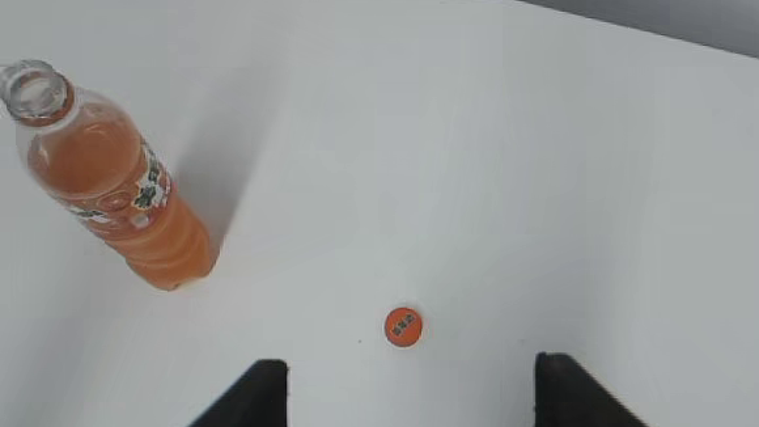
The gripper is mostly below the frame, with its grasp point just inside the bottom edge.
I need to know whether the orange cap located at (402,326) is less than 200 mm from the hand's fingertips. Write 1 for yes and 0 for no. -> 0
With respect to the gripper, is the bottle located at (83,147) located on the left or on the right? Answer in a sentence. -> Horizontally, the bottle located at (83,147) is offset from the gripper to the left.
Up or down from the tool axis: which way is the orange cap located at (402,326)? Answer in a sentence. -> In the tool frame, the vertical direction toward the orange cap located at (402,326) is down.
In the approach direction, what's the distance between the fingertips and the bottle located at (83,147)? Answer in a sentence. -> The along-axis distance from the fingertips to the bottle located at (83,147) works out to 234 mm.
